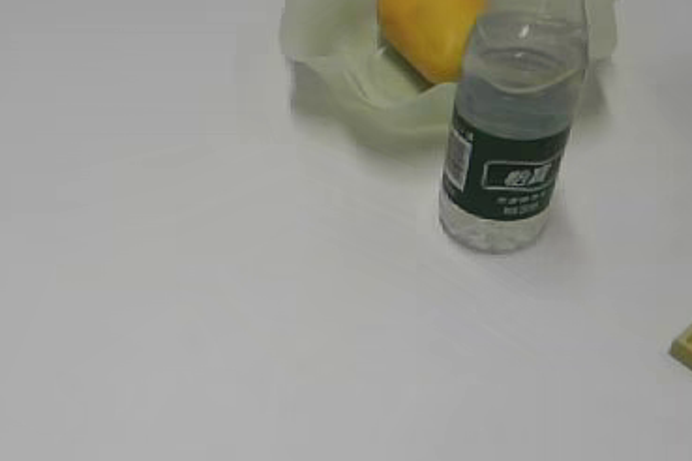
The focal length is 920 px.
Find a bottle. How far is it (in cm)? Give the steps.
Location: (527, 45)
Edges: (463, 60), (579, 89)
Span in the image = √((579 - 463)² + (89 - 60)²) = 120 px
Real span ≈ 5.5 cm
Depth = focal length × real span / span in the image = 920 × 5.5 / 120 = 42.2 cm
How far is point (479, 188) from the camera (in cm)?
46.2
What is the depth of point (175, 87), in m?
0.596
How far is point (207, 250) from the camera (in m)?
0.498
